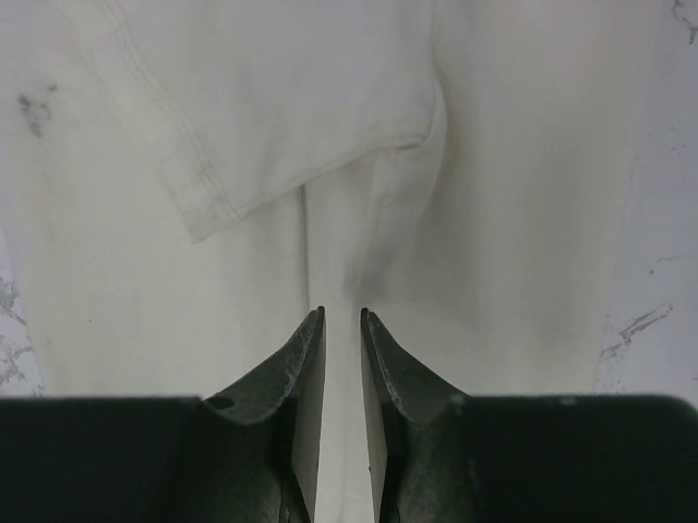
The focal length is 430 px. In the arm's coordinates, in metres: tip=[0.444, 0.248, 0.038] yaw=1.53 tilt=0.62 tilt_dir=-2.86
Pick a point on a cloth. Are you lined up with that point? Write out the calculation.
Cloth: at (416, 160)
Going straight down, the gripper lands at: (352, 302)
Error right in the image ≈ 0.023 m
Error up in the image ≈ 0.054 m
Image right, in the arm's axes = (cos(yaw), sin(yaw)) = (cos(1.53), sin(1.53)) = (0.041, 0.999)
Image up, in the arm's axes = (-sin(yaw), cos(yaw)) = (-0.999, 0.041)
Move = error right · image right + error up · image up = 0.023 · (0.041, 0.999) + 0.054 · (-0.999, 0.041) = (-0.053, 0.025) m
New position = tip + move = (0.444, 0.248) + (-0.053, 0.025) = (0.391, 0.273) m
Distance to move = √((-0.053)² + 0.025²) = 0.059 m
Lined up (within 0.02 m)? 0.059 ≥ 0.02, so no
